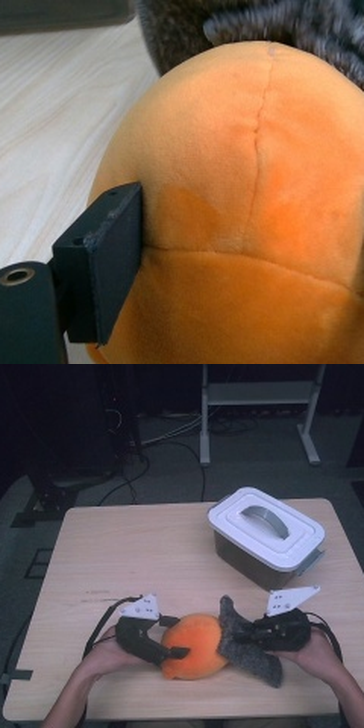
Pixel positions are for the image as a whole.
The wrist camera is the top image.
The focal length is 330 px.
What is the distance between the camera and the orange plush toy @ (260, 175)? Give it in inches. 3
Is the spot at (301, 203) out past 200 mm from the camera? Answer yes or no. no
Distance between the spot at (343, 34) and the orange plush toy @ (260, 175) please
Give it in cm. 9
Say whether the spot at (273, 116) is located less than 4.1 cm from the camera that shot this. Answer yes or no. no
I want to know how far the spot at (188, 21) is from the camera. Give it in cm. 15
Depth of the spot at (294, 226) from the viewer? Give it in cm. 7
